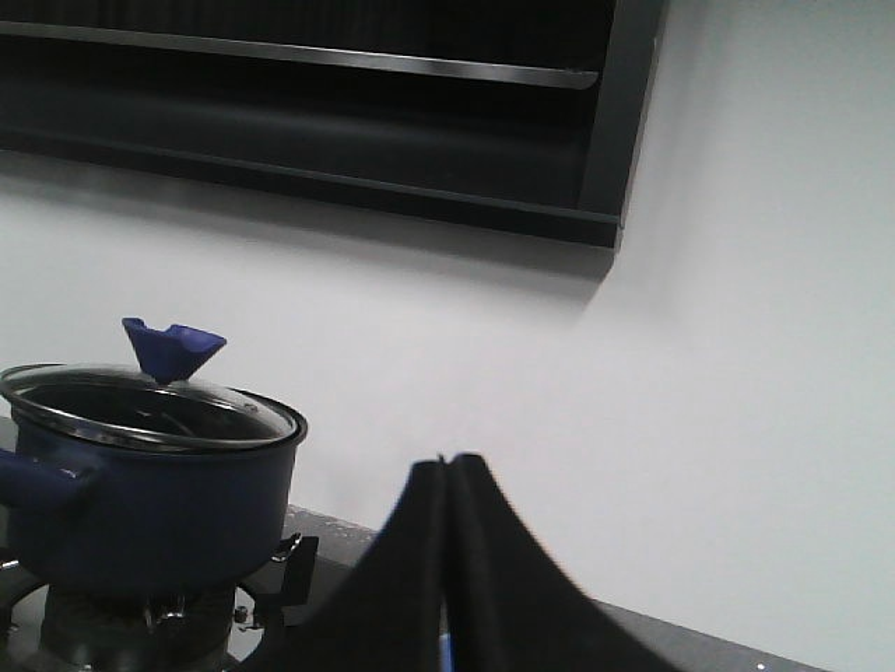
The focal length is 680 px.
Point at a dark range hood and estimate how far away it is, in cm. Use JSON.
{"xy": [323, 98], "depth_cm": 65.3}
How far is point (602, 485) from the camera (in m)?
0.61
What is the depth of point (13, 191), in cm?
82.5
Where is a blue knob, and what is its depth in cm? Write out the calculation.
Pixel: (172, 346)
Endpoints: (166, 384), (175, 324)
Size in the image = √((175 − 166)² + (384 − 324)²) = 61 px
Physical size ≈ 3.7 cm
Depth = focal length × physical size / size in the image = 680 × 3.7 / 61 = 41.2 cm
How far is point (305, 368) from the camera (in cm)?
70.2
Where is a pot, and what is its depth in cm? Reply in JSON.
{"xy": [147, 496], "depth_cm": 35.7}
